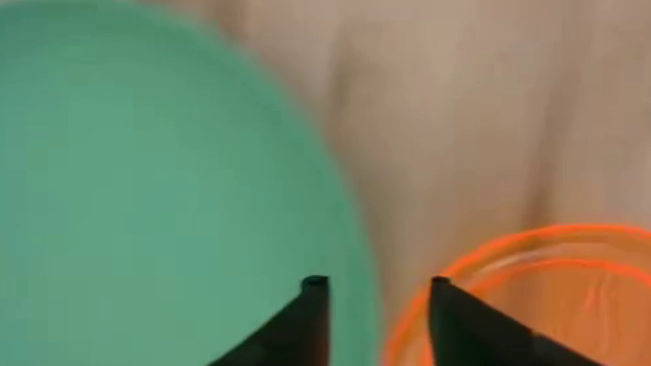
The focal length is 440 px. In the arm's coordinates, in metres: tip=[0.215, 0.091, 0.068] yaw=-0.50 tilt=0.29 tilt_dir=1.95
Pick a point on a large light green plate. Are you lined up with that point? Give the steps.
Large light green plate: pixel (108, 206)
Spot straight below the gripper: (411, 231)
Gap right in the image: about -0.147 m
Gap up in the image: about 0.007 m
Image right, in the arm's axes = (cos(yaw), sin(yaw)) = (cos(-0.50), sin(-0.50)) = (0.878, -0.479)
Image up, in the arm's axes = (-sin(yaw), cos(yaw)) = (0.479, 0.878)
Move = gap right * image right + gap up * image up = -0.147 * (0.878, -0.479) + 0.007 * (0.479, 0.878) = (-0.126, 0.077) m
Target = tip + move = (0.215, 0.091) + (-0.126, 0.077) = (0.089, 0.168) m
Length of the move = sqrt((-0.126)^2 + 0.077^2) = 0.148 m
Lined up (within 0.02 m)? 0.148 >= 0.02, so no
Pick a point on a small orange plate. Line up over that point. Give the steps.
Small orange plate: pixel (588, 305)
Spot straight below the gripper: (411, 231)
Gap right in the image: about 0.073 m
Gap up in the image: about -0.027 m
Image right, in the arm's axes = (cos(yaw), sin(yaw)) = (cos(-0.50), sin(-0.50)) = (0.878, -0.479)
Image up, in the arm's axes = (-sin(yaw), cos(yaw)) = (0.479, 0.878)
Move = gap right * image right + gap up * image up = 0.073 * (0.878, -0.479) + (-0.027) * (0.479, 0.878) = (0.051, -0.059) m
Target = tip + move = (0.215, 0.091) + (0.051, -0.059) = (0.266, 0.032) m
Length of the move = sqrt(0.051^2 + (-0.059)^2) = 0.078 m
Lined up to begin with (within 0.02 m)? 0.078 >= 0.02, so no
